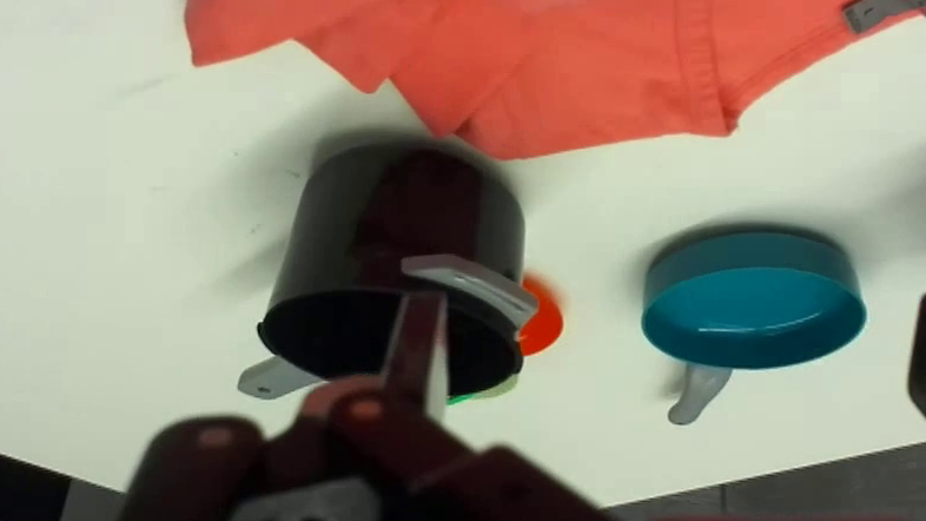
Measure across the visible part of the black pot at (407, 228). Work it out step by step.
True size ~ 10.7 cm
Opposite edges: (281, 264), (522, 266)
Size in pixels = sqrt((522 - 281)**2 + (266 - 264)**2) = 241 px
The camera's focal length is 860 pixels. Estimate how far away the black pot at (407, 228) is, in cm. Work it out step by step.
Depth = focal length * true size / size in pixels = 860 * 10.7 / 241 = 38.2 cm
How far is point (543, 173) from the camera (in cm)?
42.4
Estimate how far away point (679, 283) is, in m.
0.457
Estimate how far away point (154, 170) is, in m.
0.436
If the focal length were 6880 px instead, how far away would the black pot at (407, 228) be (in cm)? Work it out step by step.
Depth = focal length * true size / size in pixels = 6880 * 10.7 / 241 = 305.5 cm
